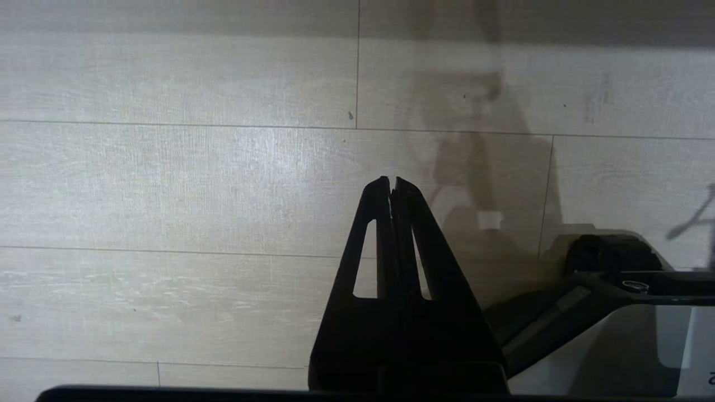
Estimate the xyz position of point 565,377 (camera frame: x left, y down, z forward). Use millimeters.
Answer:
(-189, 161, 326)

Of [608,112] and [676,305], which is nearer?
[676,305]

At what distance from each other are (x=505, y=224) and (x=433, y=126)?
0.185 m

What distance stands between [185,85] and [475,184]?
1.460ft

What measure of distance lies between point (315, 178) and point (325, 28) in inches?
8.23

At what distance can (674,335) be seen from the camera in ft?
1.031

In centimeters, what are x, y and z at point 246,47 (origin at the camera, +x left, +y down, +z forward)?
(15.5, -21.5, 51.3)

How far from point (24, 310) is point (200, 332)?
0.961ft

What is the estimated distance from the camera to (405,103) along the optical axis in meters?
0.522

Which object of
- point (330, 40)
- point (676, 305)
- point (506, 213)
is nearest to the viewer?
point (676, 305)

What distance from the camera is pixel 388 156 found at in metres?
0.536

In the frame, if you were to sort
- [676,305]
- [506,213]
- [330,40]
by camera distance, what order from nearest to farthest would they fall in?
[676,305] < [330,40] < [506,213]

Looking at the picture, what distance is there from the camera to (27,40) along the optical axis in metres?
0.519

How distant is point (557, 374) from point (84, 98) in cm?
68.8

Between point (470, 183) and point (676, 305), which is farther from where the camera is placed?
point (470, 183)

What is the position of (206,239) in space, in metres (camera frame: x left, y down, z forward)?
(0.233, 0.060, 0.565)

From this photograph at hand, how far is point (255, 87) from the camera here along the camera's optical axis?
0.522 m

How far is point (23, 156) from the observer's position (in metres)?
0.551

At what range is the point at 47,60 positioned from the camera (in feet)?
1.716

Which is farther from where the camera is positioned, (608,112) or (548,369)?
(608,112)

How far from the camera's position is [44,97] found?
53.3cm

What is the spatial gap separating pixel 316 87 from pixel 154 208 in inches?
12.14

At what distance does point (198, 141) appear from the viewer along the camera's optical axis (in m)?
0.538
